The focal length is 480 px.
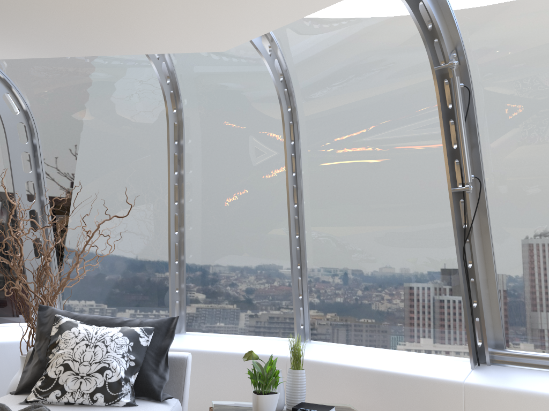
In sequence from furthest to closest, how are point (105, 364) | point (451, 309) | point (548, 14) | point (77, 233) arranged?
point (77, 233), point (451, 309), point (548, 14), point (105, 364)

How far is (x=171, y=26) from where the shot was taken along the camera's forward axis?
3.23m

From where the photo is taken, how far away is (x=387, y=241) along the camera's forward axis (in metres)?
4.07

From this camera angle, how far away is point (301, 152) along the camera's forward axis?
454cm

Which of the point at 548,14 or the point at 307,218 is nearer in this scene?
the point at 548,14

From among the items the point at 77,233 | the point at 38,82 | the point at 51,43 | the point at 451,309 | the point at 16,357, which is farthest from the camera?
the point at 77,233

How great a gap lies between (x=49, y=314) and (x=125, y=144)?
79.4 inches

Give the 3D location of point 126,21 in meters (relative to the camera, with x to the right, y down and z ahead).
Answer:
(-0.99, -1.24, 3.19)

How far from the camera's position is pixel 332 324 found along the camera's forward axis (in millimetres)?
4518

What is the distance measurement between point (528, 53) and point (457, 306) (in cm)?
192

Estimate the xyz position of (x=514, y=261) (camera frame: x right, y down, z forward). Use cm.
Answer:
(174, 41, 345)

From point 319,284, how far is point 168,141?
6.47ft

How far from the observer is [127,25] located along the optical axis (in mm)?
3239

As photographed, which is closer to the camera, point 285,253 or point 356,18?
point 356,18

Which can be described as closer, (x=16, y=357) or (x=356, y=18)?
(x=356, y=18)

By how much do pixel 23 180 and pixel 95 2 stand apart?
2.53 m

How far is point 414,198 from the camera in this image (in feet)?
12.7

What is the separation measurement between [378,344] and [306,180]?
1.64m

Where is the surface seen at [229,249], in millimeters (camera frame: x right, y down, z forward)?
(-449, 438, 4771)

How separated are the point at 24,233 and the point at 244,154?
2099 millimetres

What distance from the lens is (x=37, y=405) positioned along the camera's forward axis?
241 cm

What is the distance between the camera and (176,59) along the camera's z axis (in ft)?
14.1

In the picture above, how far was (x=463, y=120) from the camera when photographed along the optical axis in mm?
3289
